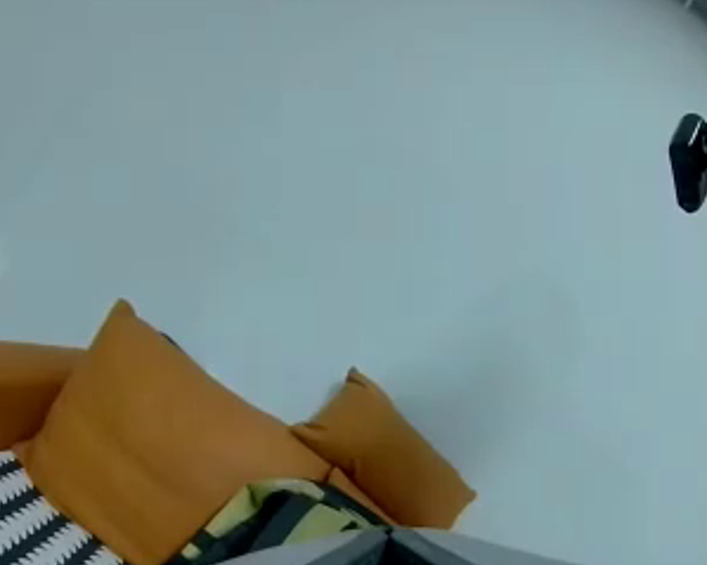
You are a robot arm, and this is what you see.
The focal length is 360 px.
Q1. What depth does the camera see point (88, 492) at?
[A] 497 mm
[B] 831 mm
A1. A

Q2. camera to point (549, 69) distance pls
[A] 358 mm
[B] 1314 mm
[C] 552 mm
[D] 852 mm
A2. D

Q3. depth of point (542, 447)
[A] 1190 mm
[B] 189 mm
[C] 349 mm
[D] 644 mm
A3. D

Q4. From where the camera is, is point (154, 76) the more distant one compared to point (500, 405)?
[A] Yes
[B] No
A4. A

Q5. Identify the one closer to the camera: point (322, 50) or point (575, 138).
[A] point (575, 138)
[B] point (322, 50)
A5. A

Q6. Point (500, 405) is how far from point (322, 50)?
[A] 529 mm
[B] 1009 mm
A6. B

